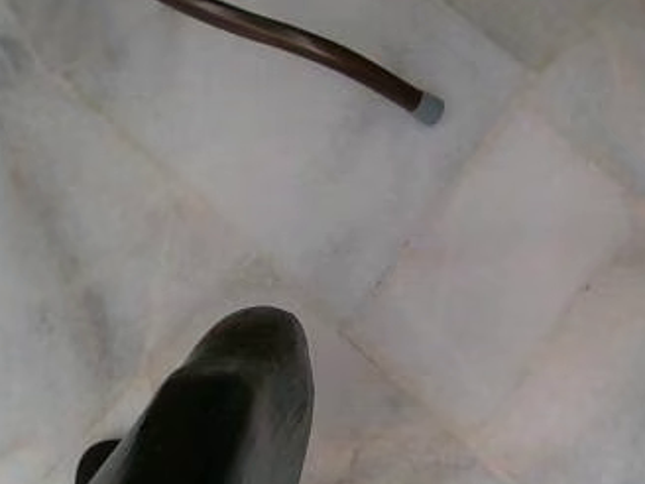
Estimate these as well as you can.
Locate the marble floor and estimate the distance from the camera (centimeters). (529,103), 70 cm
Quick one: depth of the surface at (380,439) (centimeters)? Round it. Close to 65 cm.
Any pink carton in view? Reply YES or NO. NO
The surface at (221,241) to the surface at (48,231), how far (centimeters)? Round it. Somewhere around 16 cm.
